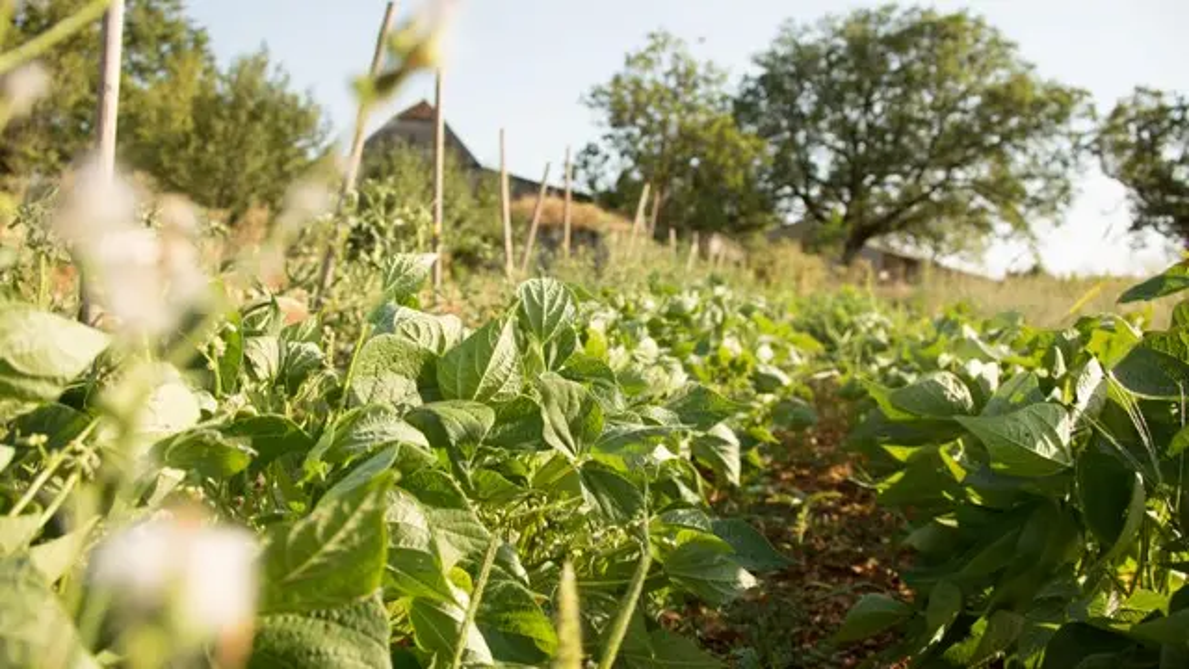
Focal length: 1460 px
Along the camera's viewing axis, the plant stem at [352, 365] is 166.7cm out.
